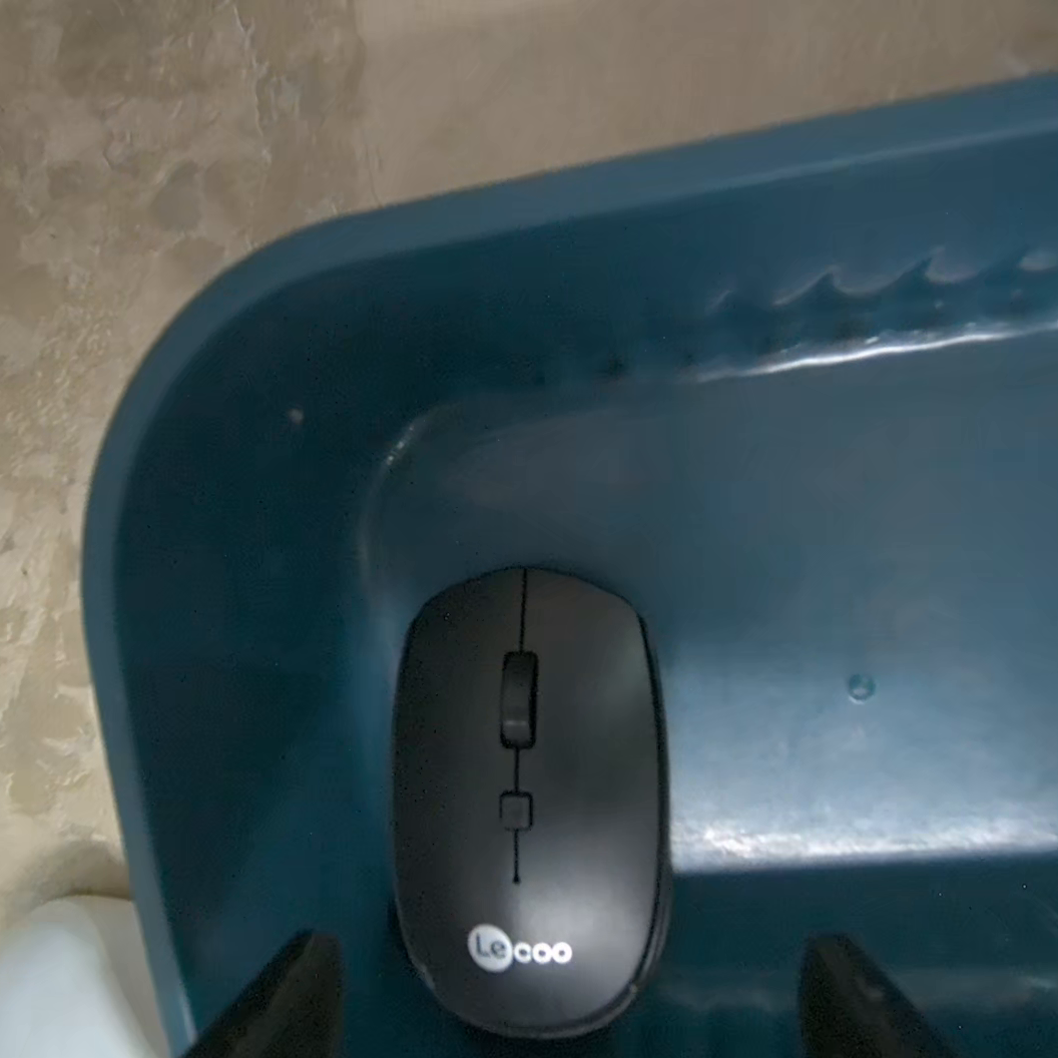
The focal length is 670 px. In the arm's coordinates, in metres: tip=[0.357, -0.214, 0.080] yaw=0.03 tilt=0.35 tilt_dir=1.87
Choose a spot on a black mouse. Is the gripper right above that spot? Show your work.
Black mouse: pixel (531, 778)
Spot straight below the gripper: (592, 850)
Offset right in the picture ≈ -0.012 m
Offset up in the picture ≈ 0.012 m
Picture right, in the arm's axes = (cos(yaw), sin(yaw)) = (cos(0.03), sin(0.03)) = (1.000, 0.030)
Picture up, in the arm's axes = (-sin(yaw), cos(yaw)) = (-0.030, 1.000)
Move = offset right × picture right + offset up × picture up = -0.012 × (1.000, 0.030) + 0.012 × (-0.030, 1.000) = (-0.012, 0.012) m
Target = tip + move = (0.357, -0.214) + (-0.012, 0.012) = (0.345, -0.202) m
Distance to move = √((-0.012)² + 0.012²) = 0.017 m
Lined up (within 0.02 m)? 0.017 < 0.02, so yes
